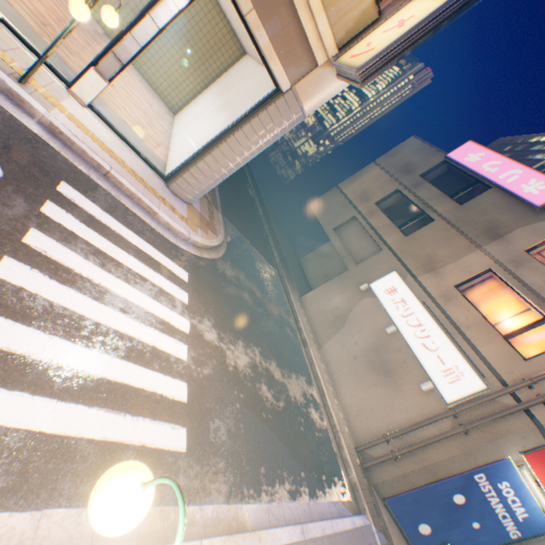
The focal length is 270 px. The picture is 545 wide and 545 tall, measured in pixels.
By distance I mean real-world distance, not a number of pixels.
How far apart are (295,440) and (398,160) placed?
1823 cm

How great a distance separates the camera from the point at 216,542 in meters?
3.62

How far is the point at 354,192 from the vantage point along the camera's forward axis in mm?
18984

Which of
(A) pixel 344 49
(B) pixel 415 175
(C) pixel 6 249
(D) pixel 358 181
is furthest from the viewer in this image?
(D) pixel 358 181

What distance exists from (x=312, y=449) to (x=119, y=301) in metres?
6.80

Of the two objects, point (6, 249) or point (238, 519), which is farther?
point (238, 519)

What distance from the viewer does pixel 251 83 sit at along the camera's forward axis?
367 inches

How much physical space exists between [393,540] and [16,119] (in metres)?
14.9

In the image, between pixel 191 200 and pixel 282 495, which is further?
pixel 191 200

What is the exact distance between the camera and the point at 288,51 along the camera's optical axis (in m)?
6.67

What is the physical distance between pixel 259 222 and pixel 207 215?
9.21 meters

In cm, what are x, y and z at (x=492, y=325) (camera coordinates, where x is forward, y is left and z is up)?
(1106, -894, -216)

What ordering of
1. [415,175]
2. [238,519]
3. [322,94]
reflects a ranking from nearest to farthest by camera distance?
[238,519], [322,94], [415,175]

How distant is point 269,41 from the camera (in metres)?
6.46

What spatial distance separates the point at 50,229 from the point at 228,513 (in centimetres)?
522

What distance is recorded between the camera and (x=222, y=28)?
11.7 meters

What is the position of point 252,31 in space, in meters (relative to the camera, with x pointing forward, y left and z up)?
(6.28, 0.46, 5.56)

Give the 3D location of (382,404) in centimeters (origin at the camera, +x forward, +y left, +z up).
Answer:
(1107, -448, -538)

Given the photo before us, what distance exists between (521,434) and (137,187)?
13.5 metres

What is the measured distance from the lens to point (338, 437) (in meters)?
9.77

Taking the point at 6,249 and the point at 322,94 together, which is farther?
the point at 322,94

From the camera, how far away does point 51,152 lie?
5.12 meters

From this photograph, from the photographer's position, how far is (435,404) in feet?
33.4
